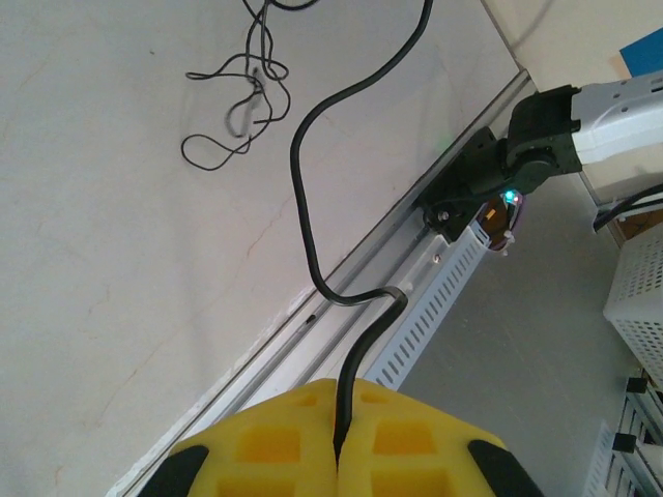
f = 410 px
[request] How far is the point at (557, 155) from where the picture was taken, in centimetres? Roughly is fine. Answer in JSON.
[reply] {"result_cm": 40}
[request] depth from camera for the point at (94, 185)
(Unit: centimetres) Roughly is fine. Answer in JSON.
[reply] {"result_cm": 28}
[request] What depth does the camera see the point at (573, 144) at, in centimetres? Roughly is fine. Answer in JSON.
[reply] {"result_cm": 38}
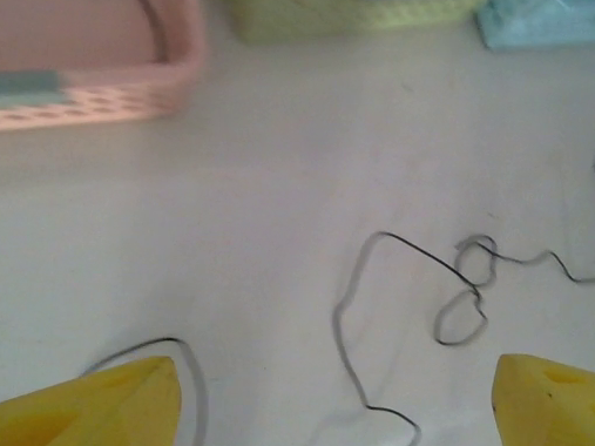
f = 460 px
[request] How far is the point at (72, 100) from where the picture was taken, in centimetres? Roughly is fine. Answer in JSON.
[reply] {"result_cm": 25}
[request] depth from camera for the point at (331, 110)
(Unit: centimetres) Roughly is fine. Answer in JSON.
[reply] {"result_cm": 33}
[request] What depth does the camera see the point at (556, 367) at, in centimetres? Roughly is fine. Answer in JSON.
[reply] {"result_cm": 8}
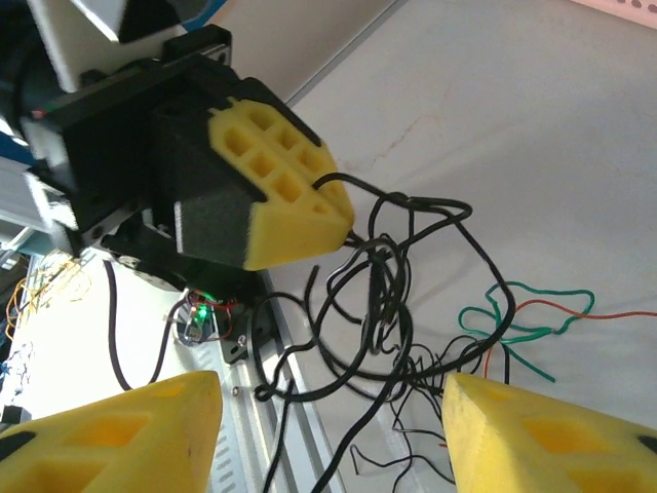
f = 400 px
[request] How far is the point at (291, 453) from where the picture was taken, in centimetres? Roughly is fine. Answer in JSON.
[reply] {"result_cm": 34}
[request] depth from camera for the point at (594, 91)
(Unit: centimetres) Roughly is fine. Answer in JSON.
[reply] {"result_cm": 33}
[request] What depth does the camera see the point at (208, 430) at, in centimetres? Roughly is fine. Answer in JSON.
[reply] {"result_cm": 9}
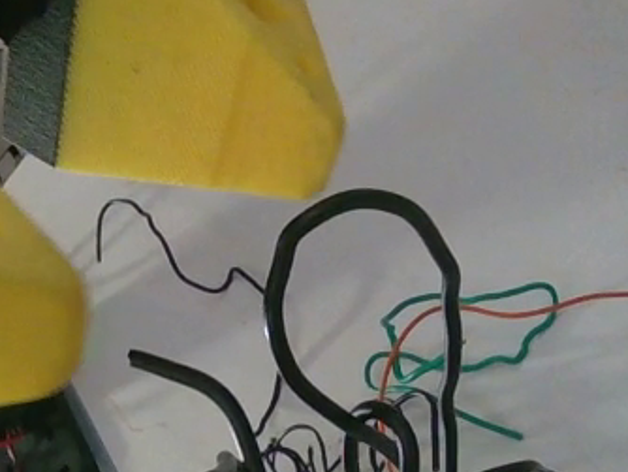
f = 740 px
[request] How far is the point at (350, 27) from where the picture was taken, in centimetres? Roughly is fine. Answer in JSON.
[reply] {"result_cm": 45}
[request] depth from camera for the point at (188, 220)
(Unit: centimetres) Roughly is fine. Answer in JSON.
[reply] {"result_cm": 46}
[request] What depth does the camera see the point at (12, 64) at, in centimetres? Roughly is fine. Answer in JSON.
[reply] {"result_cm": 14}
